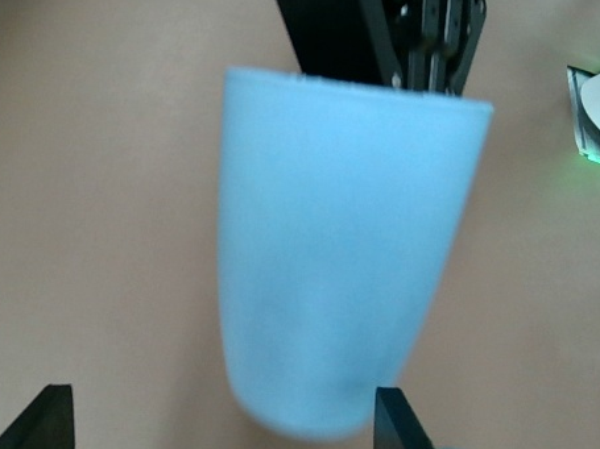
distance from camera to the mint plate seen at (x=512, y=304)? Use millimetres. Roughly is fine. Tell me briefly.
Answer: The camera can't see the mint plate from here.
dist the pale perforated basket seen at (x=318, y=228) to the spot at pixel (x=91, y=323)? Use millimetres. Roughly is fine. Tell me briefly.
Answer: I can't see the pale perforated basket here.
